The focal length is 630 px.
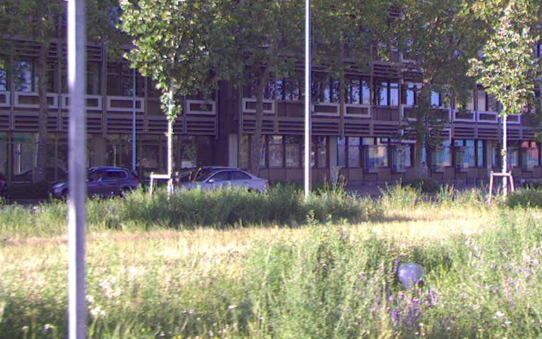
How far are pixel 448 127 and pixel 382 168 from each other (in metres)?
6.31

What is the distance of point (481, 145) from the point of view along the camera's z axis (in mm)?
50560

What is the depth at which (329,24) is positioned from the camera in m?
30.4

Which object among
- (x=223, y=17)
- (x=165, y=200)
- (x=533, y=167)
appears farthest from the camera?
(x=533, y=167)

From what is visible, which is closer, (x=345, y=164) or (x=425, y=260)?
(x=425, y=260)

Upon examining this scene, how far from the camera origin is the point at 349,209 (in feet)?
46.9

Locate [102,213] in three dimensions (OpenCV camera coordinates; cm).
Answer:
(-340, 84, 1296)

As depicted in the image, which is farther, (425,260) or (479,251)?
(425,260)

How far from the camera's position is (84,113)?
3799 centimetres

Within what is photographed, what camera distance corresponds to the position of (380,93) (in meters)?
48.3

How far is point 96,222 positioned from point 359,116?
3299 cm

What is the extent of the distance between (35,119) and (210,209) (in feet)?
85.0

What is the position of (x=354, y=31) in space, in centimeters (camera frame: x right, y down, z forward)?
(428, -680, 3228)

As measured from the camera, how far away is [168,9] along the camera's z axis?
547 inches

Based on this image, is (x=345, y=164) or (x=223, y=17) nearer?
(x=223, y=17)

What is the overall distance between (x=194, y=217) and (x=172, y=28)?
4.36 meters

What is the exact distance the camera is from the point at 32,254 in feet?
26.3

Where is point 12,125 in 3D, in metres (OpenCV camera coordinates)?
(-14.43, -2.39, 35.88)

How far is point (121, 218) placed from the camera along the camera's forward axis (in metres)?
11.9

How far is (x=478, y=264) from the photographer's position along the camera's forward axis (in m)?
5.98

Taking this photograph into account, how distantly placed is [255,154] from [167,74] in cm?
2049

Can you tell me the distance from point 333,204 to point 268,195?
1.66m

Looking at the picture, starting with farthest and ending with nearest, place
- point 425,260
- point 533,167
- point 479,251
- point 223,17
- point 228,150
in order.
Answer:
point 533,167, point 228,150, point 223,17, point 425,260, point 479,251
